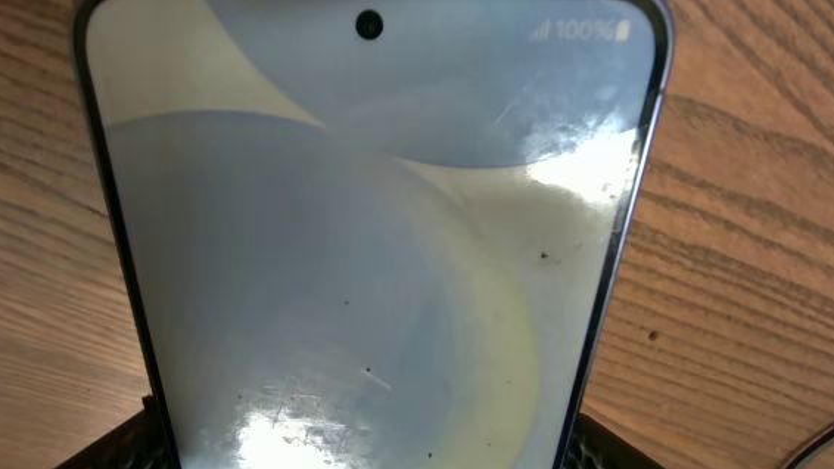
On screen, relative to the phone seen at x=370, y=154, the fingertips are lower.
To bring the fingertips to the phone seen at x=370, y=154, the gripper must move 0.0 in to the right, 2.3 in up and 0.3 in back.
